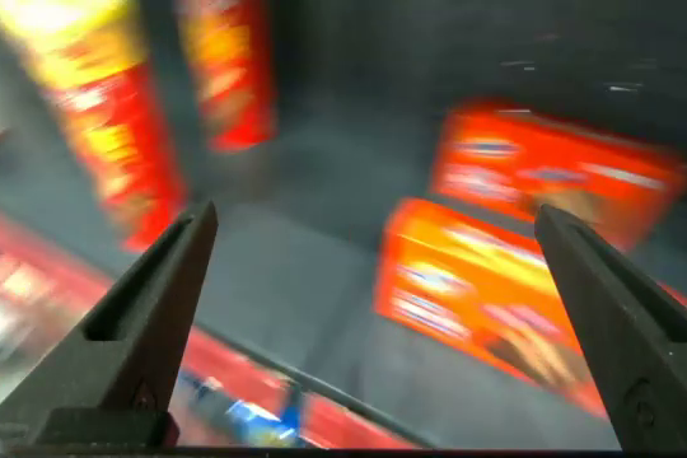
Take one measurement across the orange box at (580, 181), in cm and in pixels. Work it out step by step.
Physical size ~ 24.2 cm
Edge pixels: (443, 139), (666, 207)
Apparent size = sqrt((666 - 443)**2 + (207 - 139)**2) = 233 px
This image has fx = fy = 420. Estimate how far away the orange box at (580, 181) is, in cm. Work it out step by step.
Depth = focal length * physical size / apparent size = 420 * 24.2 / 233 = 43.6 cm
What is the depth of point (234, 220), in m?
0.407
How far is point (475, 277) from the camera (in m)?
0.277
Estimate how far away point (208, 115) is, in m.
0.515
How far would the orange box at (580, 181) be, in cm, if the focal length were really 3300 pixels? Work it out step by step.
Depth = focal length * physical size / apparent size = 3300 * 24.2 / 233 = 342.7 cm
